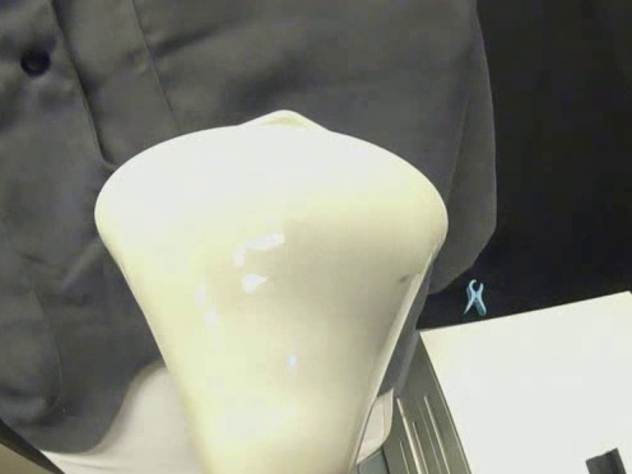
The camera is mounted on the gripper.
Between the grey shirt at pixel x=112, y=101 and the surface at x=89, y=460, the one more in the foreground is the grey shirt at pixel x=112, y=101.
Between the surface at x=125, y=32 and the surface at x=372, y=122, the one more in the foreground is the surface at x=125, y=32.
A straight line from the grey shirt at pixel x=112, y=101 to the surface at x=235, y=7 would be 83 mm long.
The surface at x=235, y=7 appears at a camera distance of 173 mm.
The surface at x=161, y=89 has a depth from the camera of 186 mm.
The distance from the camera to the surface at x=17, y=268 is 187 mm.
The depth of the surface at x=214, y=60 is 186 mm.
